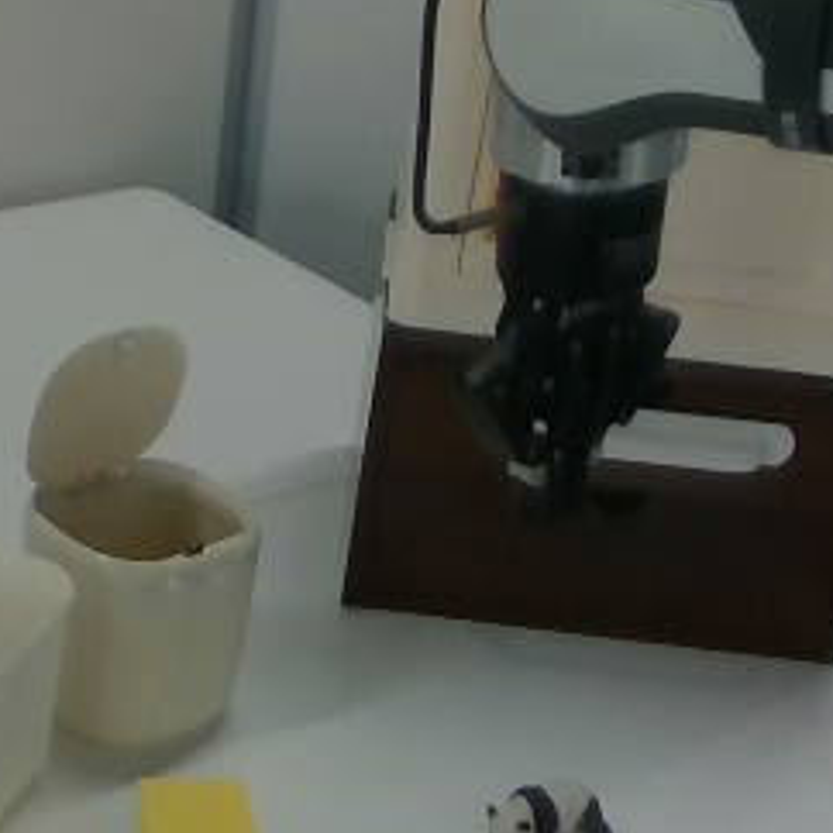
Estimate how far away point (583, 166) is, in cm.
90.1
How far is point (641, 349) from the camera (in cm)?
101.7
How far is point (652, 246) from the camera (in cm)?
94.0
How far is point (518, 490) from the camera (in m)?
1.025
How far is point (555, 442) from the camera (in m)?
1.001
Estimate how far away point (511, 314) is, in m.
0.963
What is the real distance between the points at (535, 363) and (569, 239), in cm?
6.4
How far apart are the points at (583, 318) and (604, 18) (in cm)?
24.2
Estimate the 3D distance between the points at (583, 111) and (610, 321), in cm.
21.8
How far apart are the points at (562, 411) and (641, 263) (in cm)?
8.0
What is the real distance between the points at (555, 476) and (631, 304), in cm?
8.8
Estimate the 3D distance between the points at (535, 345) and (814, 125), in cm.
26.1
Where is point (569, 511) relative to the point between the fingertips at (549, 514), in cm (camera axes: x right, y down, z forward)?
1.0, -0.2, 0.0
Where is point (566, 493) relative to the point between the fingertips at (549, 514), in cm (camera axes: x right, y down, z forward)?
0.8, -1.0, -0.2
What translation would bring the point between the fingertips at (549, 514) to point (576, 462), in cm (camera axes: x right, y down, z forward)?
1.1, -2.4, -1.6
